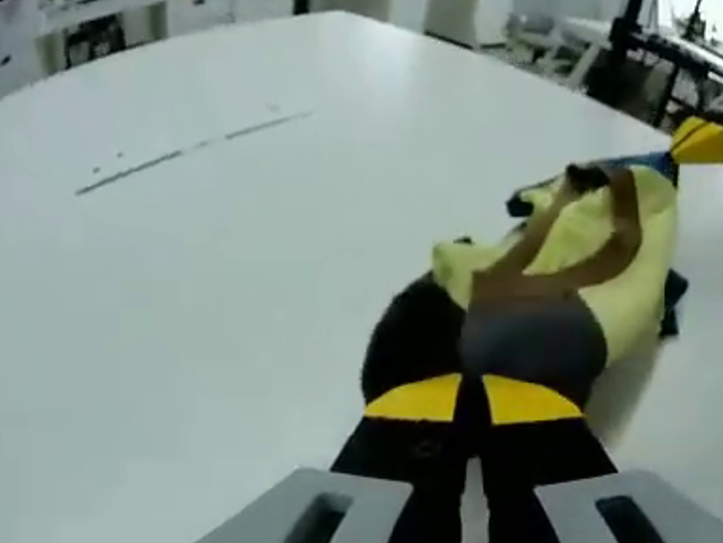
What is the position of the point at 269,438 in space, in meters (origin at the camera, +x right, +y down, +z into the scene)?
(-0.051, 0.084, 0.188)

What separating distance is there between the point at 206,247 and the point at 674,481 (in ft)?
1.094

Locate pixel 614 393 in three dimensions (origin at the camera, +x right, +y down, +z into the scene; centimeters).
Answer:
(14.0, 7.7, 19.2)

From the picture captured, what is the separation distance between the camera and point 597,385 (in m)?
0.197

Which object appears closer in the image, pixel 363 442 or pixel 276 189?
pixel 363 442

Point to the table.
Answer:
(133, 274)

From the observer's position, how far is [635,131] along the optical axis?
0.474 meters

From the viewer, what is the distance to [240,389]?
207mm

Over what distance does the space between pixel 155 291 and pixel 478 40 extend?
3.977 meters

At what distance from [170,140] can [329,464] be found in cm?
37.3

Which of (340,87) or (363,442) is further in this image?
(340,87)

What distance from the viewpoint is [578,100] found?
53.9cm

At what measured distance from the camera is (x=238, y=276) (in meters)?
0.264

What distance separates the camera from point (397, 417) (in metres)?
0.097

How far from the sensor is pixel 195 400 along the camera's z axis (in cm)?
20.0

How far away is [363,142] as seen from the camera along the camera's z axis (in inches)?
15.72

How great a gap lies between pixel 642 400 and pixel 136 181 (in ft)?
1.461

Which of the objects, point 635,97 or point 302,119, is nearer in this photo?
point 302,119
